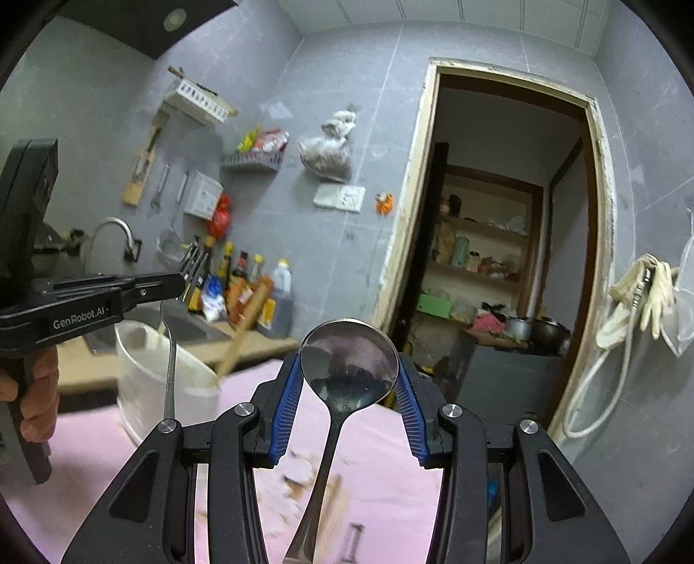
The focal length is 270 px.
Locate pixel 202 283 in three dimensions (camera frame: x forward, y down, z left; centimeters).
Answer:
(80.0, -2.2, 47.2)

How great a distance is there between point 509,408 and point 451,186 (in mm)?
1745

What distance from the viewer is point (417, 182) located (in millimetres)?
798

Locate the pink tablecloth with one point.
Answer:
(78, 473)

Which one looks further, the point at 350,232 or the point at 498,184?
the point at 498,184

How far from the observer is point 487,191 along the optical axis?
186.6 cm

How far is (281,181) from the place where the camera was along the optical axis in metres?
0.961

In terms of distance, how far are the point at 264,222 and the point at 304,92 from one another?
654 millimetres

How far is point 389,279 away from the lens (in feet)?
2.665

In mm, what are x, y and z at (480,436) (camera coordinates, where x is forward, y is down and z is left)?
(60, 42, -39)

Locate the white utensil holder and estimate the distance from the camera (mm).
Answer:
(143, 369), 192 mm

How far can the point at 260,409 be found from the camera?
8.0 centimetres

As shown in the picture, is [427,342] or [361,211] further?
[427,342]

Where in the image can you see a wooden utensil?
(243,334)

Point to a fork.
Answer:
(173, 342)

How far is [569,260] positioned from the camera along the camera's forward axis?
3.571ft

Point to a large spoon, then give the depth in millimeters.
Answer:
(349, 362), 105 millimeters

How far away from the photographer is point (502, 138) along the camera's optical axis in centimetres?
149.6

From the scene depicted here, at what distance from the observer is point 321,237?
881 millimetres

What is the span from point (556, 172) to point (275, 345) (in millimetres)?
2101

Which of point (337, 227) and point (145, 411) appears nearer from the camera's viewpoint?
point (145, 411)

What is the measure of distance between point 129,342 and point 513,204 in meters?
2.380
